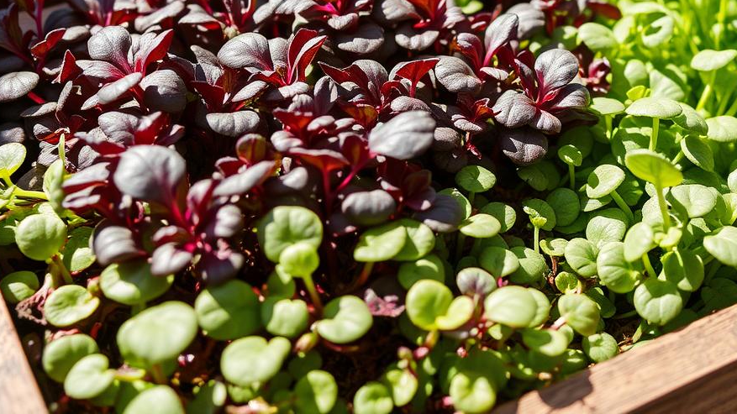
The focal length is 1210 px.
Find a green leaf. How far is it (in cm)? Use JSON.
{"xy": [157, 334], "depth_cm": 31.1}
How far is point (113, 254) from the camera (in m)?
0.32
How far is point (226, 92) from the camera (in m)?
0.37
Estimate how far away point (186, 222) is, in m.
0.34
